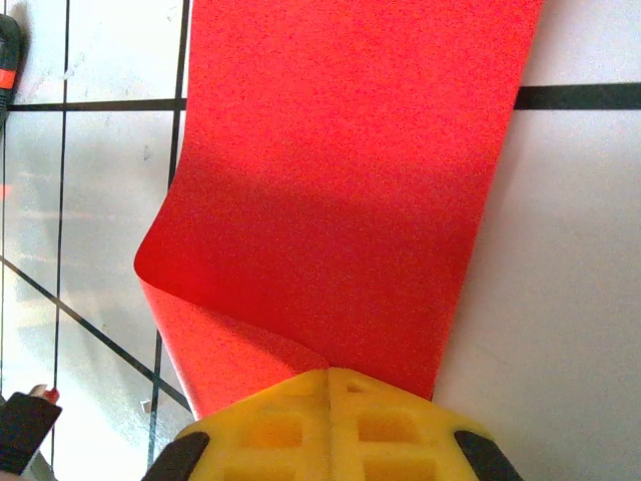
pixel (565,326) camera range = 66 mm
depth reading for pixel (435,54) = 75 mm
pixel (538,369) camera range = 68 mm
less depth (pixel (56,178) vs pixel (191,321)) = pixel (191,321)
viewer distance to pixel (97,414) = 182 mm
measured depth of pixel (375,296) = 83 mm
